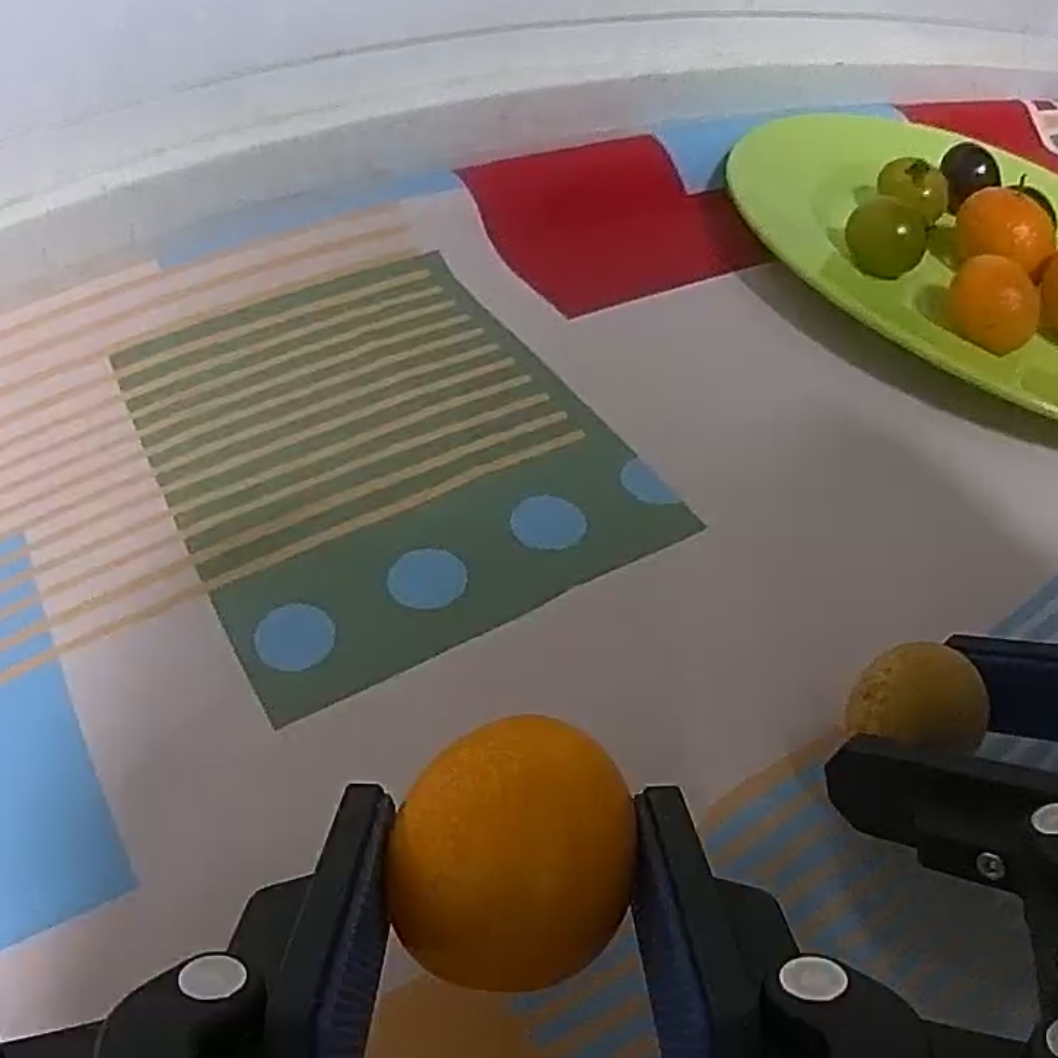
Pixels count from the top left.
Q1. Ignore everything else; how wide is the orange at (511, 852)?
A1. Close to 30 millimetres.

